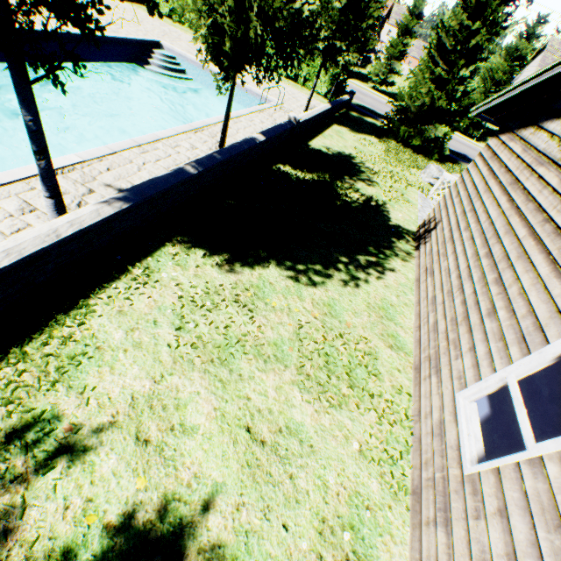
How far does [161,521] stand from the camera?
2.80 meters

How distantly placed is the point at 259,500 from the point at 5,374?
10.6 ft

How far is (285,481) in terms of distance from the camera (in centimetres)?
339

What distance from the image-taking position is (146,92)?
1439 cm

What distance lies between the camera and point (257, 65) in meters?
7.28

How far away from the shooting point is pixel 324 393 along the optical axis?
4.37 m

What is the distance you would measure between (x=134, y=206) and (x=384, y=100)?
34068 mm

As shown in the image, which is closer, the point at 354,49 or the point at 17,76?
the point at 17,76

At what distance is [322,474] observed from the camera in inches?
141

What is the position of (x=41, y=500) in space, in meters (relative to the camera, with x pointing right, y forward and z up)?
(-2.25, 2.64, -2.06)

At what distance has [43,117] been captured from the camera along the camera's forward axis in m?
10.7

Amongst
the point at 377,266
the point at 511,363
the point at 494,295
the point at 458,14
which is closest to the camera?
the point at 511,363

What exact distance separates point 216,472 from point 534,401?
21.5 ft

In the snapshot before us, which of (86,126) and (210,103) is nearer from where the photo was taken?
(86,126)

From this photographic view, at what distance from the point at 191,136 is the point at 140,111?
6.41 m

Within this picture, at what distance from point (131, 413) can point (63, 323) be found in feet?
5.09

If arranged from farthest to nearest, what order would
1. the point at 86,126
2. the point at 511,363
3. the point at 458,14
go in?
the point at 458,14 → the point at 86,126 → the point at 511,363

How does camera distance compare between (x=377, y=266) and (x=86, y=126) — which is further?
(x=86, y=126)

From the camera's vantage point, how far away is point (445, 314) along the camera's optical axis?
523cm

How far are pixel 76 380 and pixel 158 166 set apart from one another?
555 cm

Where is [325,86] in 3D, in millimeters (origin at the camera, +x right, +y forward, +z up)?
(3189, 19812, 13714)

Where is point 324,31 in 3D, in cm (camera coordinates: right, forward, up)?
(200, 1267, 1123)

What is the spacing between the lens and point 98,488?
2.82 meters
